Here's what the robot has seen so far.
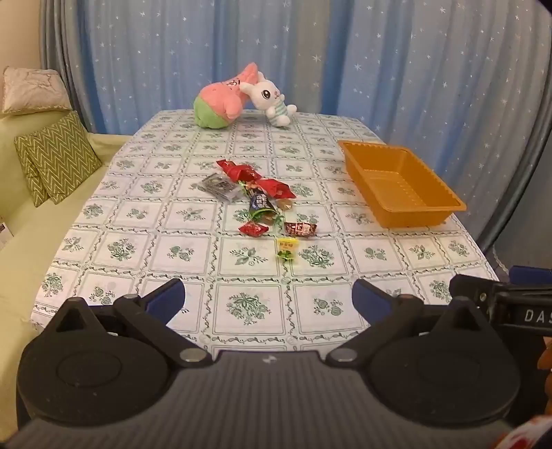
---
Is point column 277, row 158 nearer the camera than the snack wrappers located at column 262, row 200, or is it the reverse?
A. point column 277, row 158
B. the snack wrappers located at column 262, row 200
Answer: B
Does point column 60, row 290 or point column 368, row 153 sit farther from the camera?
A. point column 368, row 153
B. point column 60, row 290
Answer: A
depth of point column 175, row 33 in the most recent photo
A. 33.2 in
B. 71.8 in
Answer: A
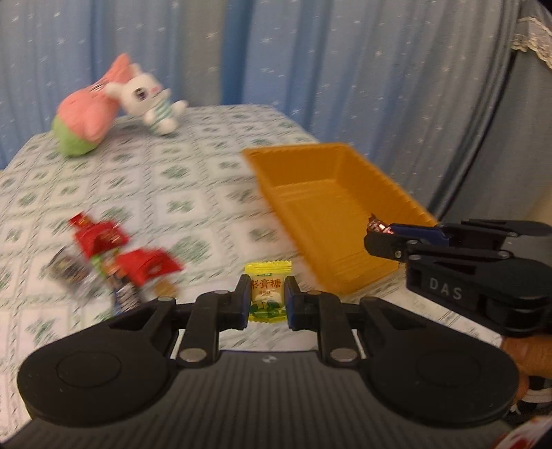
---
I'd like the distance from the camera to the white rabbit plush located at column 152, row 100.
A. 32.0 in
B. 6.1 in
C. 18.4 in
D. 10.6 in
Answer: C
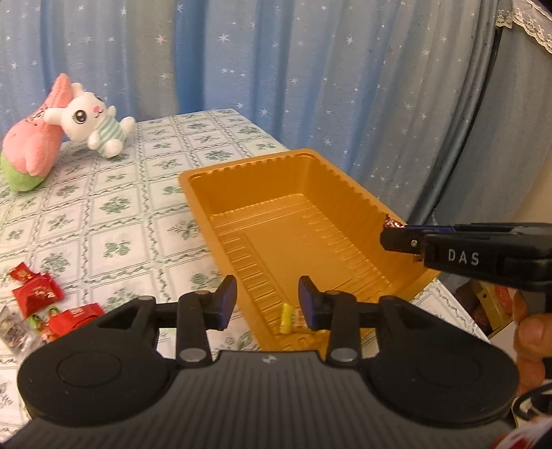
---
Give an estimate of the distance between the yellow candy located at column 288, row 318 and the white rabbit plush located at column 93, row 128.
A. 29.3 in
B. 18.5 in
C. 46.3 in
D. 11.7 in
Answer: B
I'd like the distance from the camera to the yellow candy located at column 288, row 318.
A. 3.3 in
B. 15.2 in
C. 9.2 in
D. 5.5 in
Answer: C
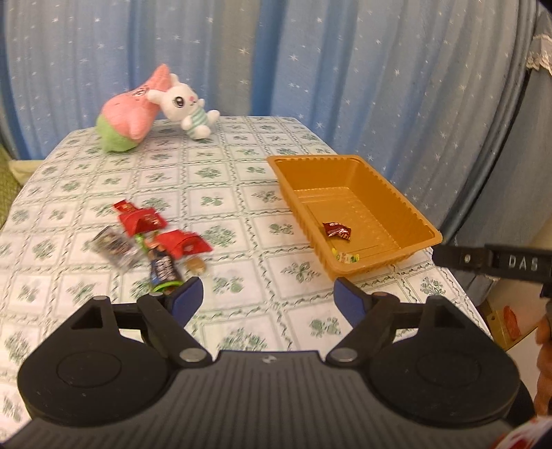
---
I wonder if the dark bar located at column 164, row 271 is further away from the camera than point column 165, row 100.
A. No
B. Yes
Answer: A
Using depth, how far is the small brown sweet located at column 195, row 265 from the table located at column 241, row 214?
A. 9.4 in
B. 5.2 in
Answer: B
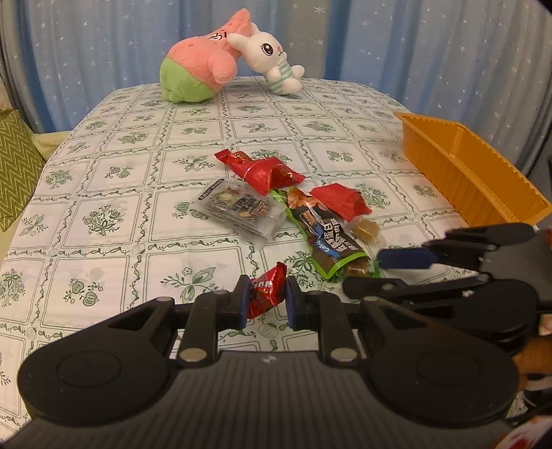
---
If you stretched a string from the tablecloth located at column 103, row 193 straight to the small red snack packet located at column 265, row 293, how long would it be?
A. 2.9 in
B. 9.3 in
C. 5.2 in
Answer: B
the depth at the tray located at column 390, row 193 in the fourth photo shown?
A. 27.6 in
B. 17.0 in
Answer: B
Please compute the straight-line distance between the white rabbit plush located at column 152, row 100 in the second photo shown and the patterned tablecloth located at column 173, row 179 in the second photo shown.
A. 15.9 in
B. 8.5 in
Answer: B
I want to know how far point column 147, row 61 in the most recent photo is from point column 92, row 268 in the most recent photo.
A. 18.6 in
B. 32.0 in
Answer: B
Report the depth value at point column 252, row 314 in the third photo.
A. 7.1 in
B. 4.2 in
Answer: A
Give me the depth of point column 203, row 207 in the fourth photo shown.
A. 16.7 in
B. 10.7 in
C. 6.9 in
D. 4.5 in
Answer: A
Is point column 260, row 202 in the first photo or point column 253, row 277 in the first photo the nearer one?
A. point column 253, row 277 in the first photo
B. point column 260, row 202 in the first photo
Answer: A
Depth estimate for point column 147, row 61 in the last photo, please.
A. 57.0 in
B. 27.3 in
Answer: B
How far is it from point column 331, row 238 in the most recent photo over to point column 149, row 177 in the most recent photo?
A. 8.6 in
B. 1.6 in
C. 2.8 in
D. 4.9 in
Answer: A
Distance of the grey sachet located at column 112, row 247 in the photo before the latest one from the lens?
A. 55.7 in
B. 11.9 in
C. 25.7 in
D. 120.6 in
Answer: B
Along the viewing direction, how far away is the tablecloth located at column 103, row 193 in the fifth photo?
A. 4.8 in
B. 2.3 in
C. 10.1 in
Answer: C
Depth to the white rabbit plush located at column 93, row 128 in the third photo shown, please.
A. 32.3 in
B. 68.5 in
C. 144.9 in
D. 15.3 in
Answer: D
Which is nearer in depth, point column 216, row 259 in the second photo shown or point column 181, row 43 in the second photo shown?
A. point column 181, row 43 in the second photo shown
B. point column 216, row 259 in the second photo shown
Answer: B
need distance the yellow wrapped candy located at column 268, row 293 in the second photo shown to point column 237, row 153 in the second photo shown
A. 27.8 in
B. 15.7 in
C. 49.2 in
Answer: B
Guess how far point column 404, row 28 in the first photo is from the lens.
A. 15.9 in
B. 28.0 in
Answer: B
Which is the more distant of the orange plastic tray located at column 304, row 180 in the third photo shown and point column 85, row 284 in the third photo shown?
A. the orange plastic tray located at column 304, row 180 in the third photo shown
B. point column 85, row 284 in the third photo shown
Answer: A
